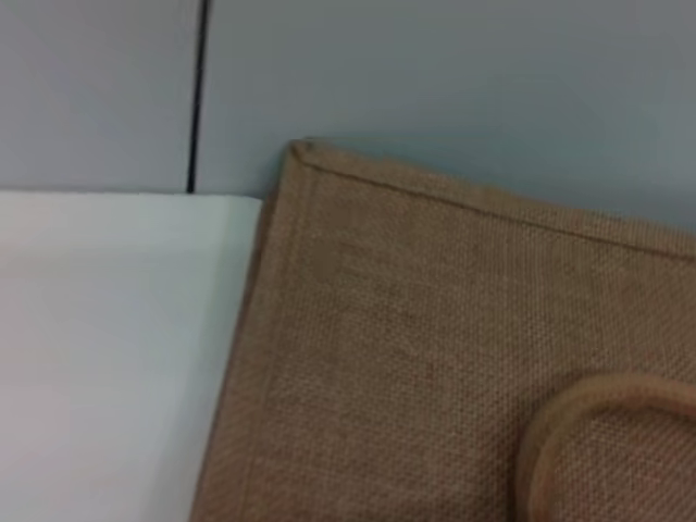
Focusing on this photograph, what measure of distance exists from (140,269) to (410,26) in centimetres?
15.0

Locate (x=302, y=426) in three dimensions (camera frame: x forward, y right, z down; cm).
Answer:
(23.6, -1.3, 5.8)

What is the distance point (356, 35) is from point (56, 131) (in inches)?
5.27

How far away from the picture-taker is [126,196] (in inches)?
12.18

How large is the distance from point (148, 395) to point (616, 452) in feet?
0.582

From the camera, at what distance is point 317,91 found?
0.929 feet

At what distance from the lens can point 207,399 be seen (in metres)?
0.254

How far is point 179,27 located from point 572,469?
0.222 meters

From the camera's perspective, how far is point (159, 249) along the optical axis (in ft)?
0.961

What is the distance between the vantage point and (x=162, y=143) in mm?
297

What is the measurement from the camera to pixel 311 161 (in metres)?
0.300

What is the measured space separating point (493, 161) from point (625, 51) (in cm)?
7.2

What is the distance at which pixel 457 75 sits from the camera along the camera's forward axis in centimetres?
28.0

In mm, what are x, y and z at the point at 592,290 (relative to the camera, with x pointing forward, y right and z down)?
(296, 111, 12)

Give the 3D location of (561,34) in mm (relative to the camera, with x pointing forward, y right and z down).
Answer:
(267, 88, -92)

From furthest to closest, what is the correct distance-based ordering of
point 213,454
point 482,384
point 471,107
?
1. point 471,107
2. point 482,384
3. point 213,454

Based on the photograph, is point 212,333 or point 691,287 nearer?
point 212,333

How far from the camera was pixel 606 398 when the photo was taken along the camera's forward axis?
0.847ft

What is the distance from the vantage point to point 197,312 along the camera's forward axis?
277 mm

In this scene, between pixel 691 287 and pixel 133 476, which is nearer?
pixel 133 476

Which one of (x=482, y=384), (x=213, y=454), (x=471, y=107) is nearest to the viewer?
(x=213, y=454)

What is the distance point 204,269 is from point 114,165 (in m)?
0.064
